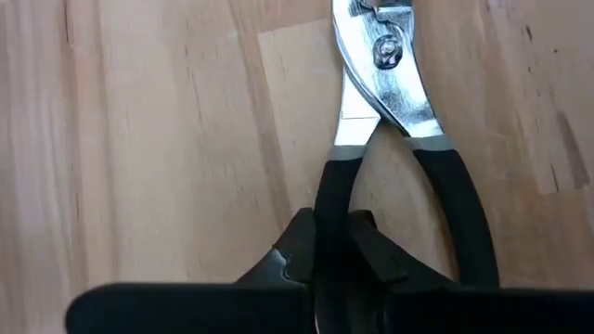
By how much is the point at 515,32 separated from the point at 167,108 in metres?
0.11

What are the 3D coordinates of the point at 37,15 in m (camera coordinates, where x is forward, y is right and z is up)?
(0.096, -0.085, 0.050)

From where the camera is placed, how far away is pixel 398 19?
92mm

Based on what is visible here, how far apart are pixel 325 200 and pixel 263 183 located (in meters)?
0.02

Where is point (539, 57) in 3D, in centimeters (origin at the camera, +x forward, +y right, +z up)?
(9.2, 7.5, 3.5)

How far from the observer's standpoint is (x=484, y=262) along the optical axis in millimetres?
87

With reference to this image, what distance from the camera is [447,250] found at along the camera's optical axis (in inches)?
3.73

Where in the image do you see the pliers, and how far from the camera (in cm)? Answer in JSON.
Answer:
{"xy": [390, 93], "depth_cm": 9.2}

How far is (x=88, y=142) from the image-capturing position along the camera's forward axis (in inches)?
3.84

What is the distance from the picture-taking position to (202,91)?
0.10 meters

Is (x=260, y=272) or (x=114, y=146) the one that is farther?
(x=114, y=146)

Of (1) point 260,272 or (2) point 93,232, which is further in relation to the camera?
(2) point 93,232

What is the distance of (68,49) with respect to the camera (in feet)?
0.32

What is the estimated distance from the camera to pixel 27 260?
0.10m

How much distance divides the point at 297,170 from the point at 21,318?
0.10m

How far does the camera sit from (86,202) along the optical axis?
0.318ft

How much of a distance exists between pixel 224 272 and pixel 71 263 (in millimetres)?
50
